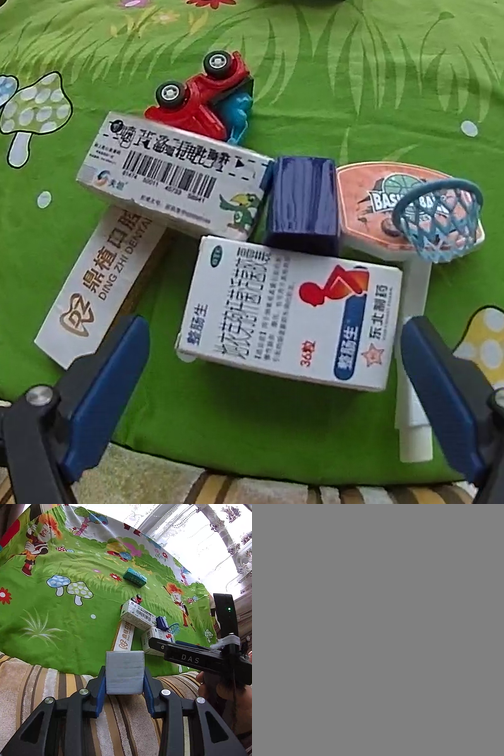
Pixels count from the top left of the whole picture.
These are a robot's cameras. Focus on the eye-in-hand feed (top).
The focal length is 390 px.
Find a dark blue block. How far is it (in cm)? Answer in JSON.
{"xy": [302, 204], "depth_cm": 12.3}
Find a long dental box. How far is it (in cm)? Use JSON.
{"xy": [100, 283], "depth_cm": 14.8}
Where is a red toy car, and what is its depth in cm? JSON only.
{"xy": [203, 97], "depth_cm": 16.4}
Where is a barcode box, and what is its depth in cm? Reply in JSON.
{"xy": [175, 176], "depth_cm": 13.8}
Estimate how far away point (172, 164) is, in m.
0.14
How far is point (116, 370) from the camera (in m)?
0.09
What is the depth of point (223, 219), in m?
0.13
